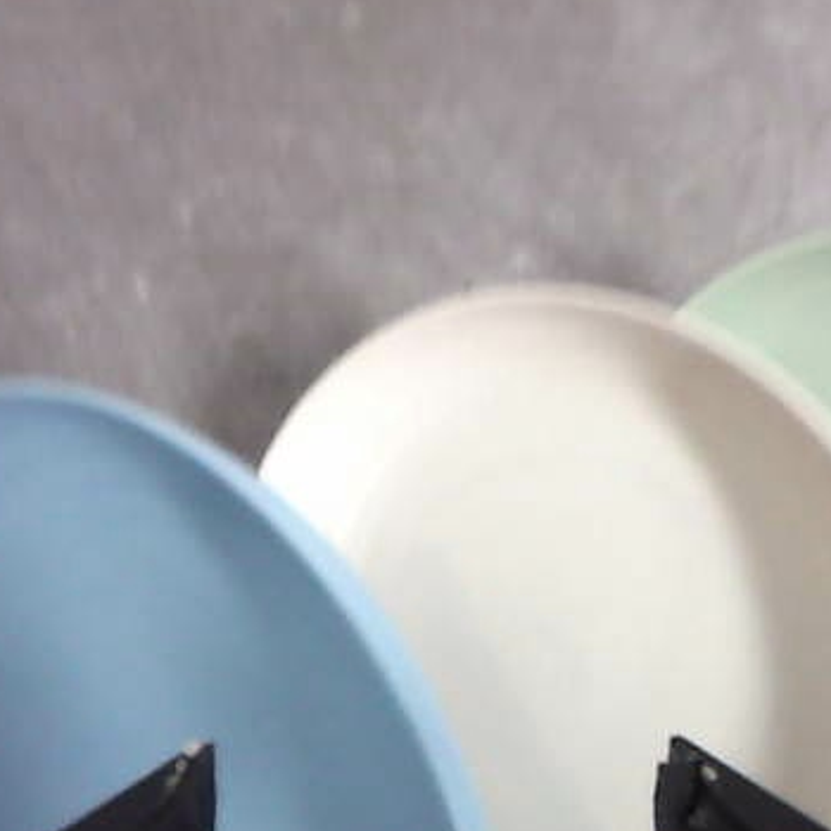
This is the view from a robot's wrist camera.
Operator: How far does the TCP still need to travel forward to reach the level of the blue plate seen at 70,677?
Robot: 9.1 cm
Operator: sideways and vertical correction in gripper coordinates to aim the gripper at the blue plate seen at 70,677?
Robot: left 7.8 cm / down 3.2 cm
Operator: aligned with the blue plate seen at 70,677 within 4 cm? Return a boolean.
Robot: false
